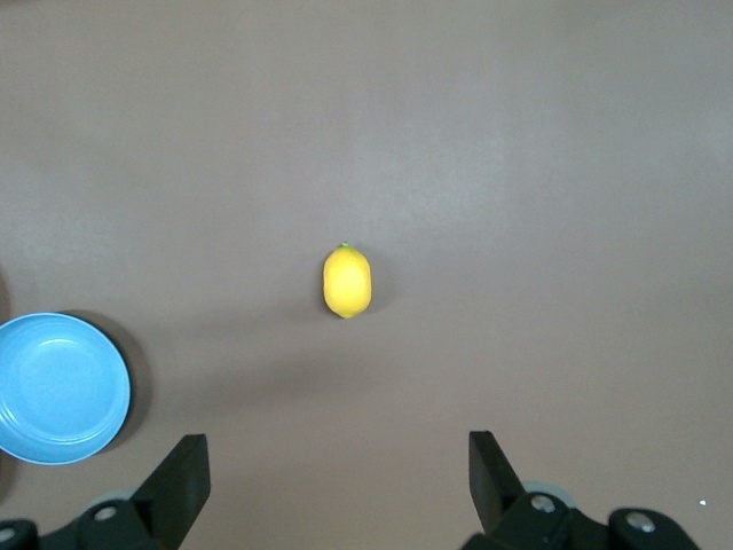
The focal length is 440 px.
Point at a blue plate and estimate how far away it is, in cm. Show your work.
Location: (64, 378)
Endpoints: (65, 315), (65, 463)
Size in pixels = 463 − 315 = 148 px
Physical size ≈ 19.2 cm
Distance from the camera = focal length × physical size / size in pixels = 440 × 19.2 / 148 = 57.1 cm
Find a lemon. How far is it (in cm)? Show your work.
Location: (347, 274)
Endpoints: (347, 243), (347, 317)
Size in pixels = 317 − 243 = 74 px
Physical size ≈ 9.1 cm
Distance from the camera = focal length × physical size / size in pixels = 440 × 9.1 / 74 = 54.1 cm
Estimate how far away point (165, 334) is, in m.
0.581
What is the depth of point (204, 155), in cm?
56.3
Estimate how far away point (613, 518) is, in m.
0.098
